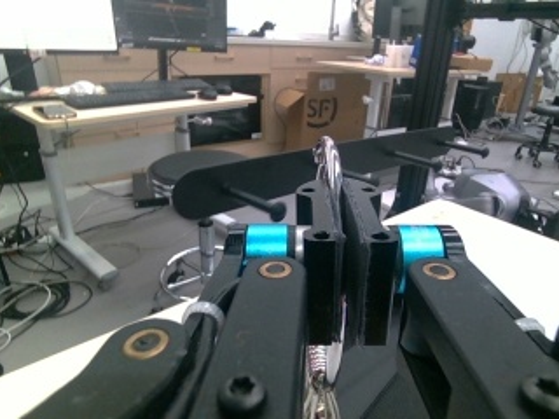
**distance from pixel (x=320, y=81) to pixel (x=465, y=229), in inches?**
Approximately 77.1 in.

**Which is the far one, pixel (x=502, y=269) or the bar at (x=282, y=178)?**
The farther one is pixel (x=502, y=269).

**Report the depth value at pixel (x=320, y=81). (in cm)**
Roughly 233.3 cm.

